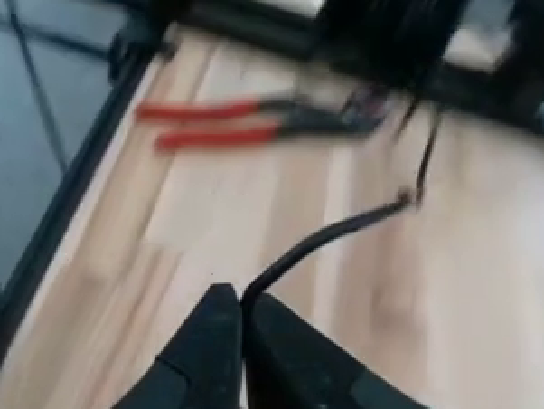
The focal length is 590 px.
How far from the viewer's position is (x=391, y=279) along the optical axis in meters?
0.465

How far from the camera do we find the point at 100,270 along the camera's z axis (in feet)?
1.279

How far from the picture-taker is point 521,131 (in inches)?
25.01

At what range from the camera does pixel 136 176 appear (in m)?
0.451

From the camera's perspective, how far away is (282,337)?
3.32 inches

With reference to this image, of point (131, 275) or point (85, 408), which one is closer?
point (85, 408)

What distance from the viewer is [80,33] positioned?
1.695 metres

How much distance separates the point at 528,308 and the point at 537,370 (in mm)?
54

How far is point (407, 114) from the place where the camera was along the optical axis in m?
0.593

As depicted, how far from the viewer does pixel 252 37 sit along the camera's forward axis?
59.5 centimetres

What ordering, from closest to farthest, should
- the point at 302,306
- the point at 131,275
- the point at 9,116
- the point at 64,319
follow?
the point at 64,319 → the point at 131,275 → the point at 302,306 → the point at 9,116

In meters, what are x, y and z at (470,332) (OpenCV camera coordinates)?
(0.144, 0.094, 0.455)

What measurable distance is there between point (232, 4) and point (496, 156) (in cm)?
30.5

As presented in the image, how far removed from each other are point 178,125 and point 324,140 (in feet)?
0.444

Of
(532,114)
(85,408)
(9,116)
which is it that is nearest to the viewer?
(85,408)

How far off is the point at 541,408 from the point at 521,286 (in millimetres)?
103

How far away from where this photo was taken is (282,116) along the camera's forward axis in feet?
1.778

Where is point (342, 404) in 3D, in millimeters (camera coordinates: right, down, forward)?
(8, 22, 66)

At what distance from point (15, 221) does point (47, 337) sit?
990 mm

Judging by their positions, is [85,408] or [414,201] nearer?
[85,408]

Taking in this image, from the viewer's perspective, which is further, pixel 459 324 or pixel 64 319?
pixel 459 324

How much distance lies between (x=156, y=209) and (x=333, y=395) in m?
0.383

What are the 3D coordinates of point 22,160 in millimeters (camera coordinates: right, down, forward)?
(-605, -108, 1347)
